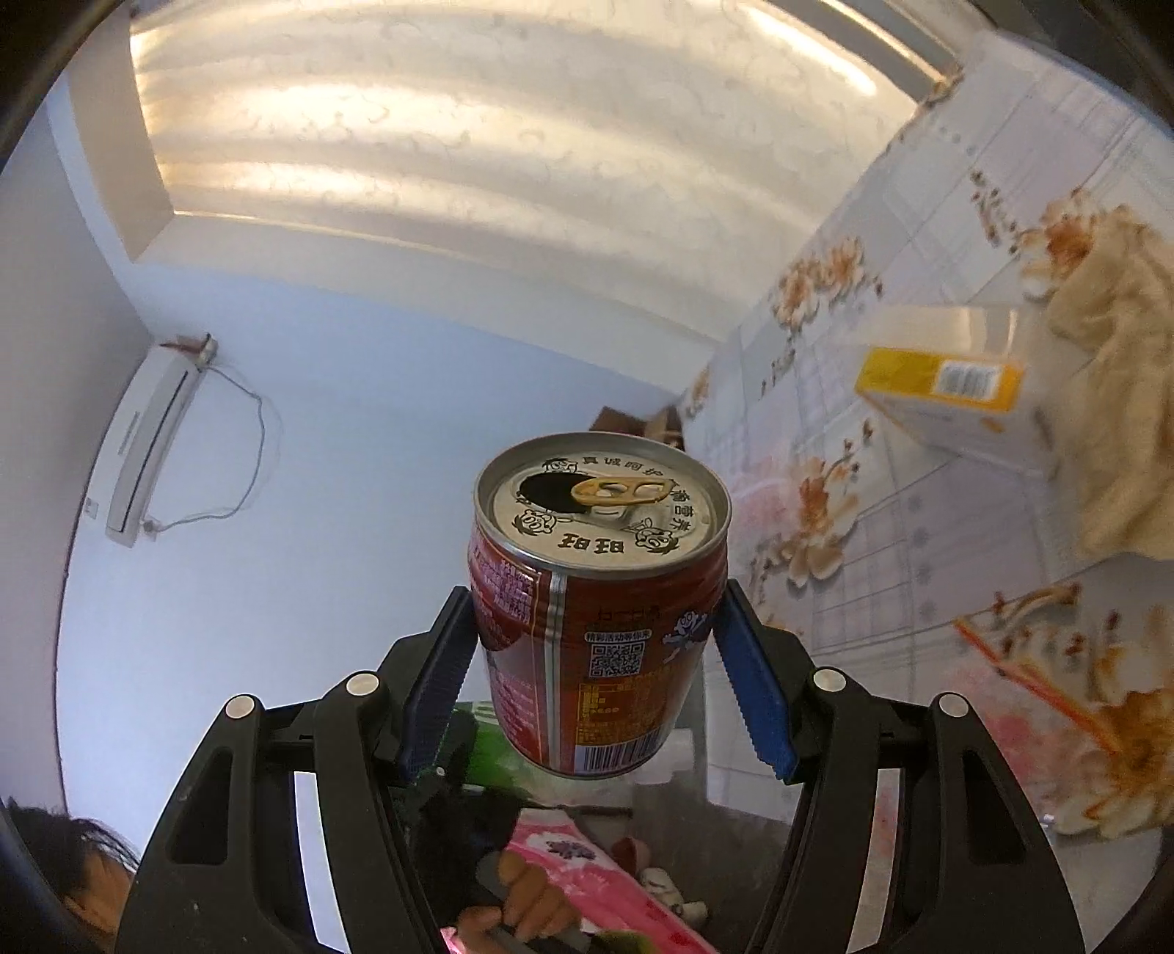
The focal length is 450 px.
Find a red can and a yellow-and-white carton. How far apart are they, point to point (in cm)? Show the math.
Red can: at (593, 624), depth ≈ 8.4 cm
Yellow-and-white carton: at (946, 397), depth ≈ 14.3 cm
Offset in the image plane ≈ 15.6 cm
Depth offset = 14.3 - 8.4 = 5.9 cm
Distance = sqrt(offset in the image plane^2 + depth offset^2) = sqrt(15.6^2 + 5.9^2) = 16.7 cm
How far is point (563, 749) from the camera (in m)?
0.103
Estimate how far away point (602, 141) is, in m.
0.829
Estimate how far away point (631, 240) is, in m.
1.090
